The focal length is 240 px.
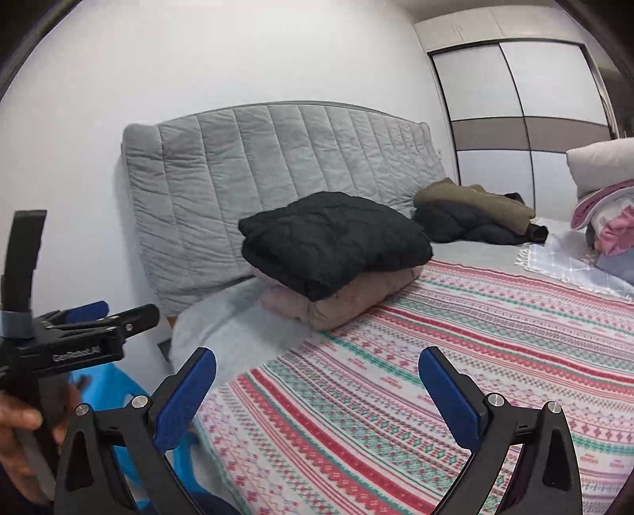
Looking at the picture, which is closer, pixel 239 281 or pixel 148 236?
pixel 148 236

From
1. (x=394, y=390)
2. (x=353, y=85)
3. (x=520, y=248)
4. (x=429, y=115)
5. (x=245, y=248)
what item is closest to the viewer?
(x=394, y=390)

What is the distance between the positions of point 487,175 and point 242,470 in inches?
97.36

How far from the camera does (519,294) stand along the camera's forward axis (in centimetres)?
44.8

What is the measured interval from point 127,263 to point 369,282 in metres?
0.730

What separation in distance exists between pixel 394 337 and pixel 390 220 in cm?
24.7

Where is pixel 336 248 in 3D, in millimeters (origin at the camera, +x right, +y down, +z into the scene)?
(33, -46, 413)

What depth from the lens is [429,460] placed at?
0.685 feet

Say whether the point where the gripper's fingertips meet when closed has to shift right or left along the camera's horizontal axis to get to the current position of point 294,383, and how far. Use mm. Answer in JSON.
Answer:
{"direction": "left", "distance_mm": 40}

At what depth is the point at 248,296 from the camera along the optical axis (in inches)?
28.36

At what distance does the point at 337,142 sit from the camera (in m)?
0.926

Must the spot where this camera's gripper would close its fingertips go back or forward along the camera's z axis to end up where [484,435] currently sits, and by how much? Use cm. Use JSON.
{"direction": "back", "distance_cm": 7.9}

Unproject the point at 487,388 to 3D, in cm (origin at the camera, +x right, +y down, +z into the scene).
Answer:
(25.7, 17.0, 27.1)

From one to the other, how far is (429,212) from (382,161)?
0.359 metres

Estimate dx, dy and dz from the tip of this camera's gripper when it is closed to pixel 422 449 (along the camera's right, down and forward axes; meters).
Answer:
(0.131, 0.183, 0.098)

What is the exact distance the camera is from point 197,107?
0.647 m

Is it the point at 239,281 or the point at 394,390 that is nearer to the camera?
the point at 394,390

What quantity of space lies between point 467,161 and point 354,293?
2.144 meters

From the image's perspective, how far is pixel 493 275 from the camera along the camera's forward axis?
56.3 cm

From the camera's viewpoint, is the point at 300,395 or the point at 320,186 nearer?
the point at 300,395

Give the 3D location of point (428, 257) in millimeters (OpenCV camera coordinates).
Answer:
(276, -44, 559)

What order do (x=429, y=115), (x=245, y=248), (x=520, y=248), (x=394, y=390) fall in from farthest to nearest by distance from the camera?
1. (x=429, y=115)
2. (x=520, y=248)
3. (x=245, y=248)
4. (x=394, y=390)

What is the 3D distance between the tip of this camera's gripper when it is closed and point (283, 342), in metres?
0.403

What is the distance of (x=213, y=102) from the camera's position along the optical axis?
67.4 centimetres

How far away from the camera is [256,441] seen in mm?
287

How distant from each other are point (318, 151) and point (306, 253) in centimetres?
65.5

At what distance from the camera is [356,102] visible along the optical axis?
1.069 metres
